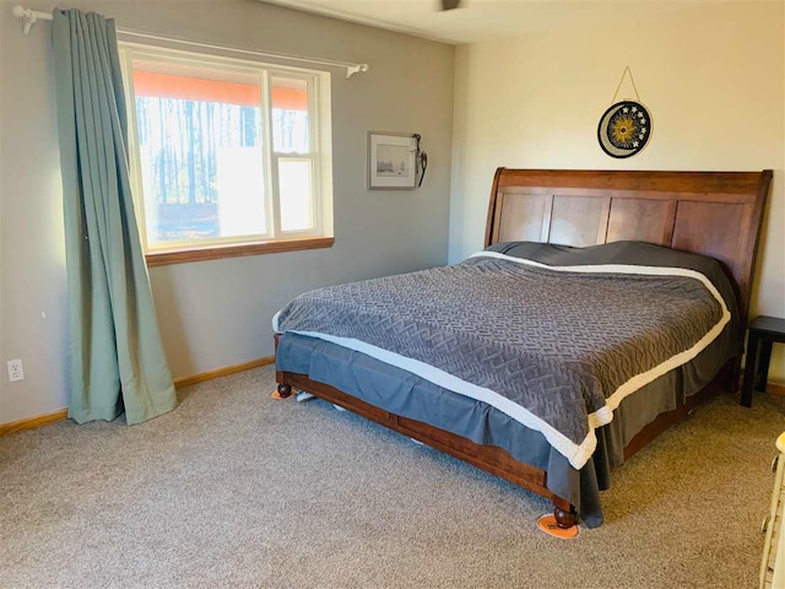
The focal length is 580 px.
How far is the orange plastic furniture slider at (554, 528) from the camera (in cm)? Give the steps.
Opposite edges: (538, 518), (576, 536)
Actual size ≈ 16.1 cm
Size in the image = sqrt((576 - 538)^2 + (536 - 518)^2) = 42 px
Depth = focal length * actual size / size in the image = 580 * 16.1 / 42 = 222.3 cm
